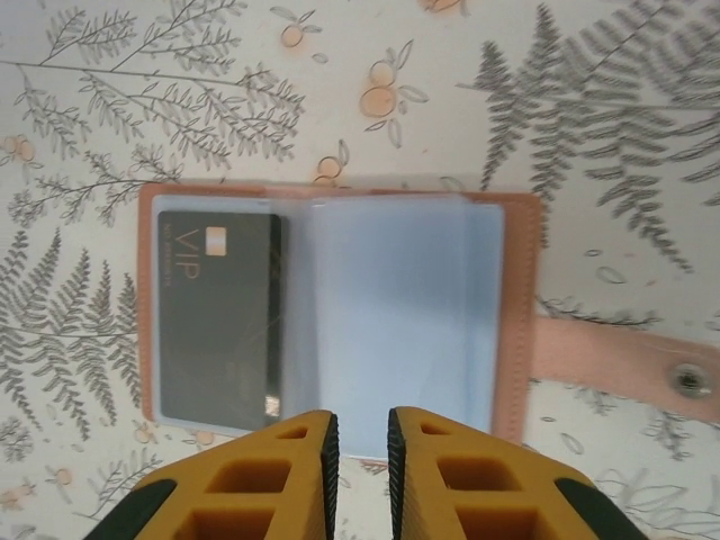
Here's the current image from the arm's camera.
(1) Please estimate how far the card holder at [338, 326] lies ahead of the gripper tips along its pointing axis.
(A) 0.127 m
(B) 0.071 m
Solution: B
(2) If you want to line up with the dark VIP credit card at [219, 321], is it a left or a right move?
(A) left
(B) right
Solution: A
(3) how far is the dark VIP credit card at [219, 321] in front of gripper along the direction its pointing
(A) 0.114 m
(B) 0.057 m
(C) 0.081 m
Solution: C
